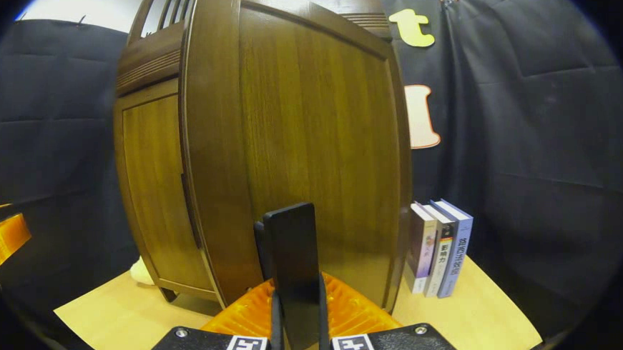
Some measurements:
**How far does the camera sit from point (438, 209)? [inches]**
~20.7 in

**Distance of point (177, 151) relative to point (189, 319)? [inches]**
~18.4 in

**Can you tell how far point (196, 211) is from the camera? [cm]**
~12.7 cm

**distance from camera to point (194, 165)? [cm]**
~12.5 cm

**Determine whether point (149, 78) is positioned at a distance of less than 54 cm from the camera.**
yes

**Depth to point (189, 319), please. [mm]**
~405 mm

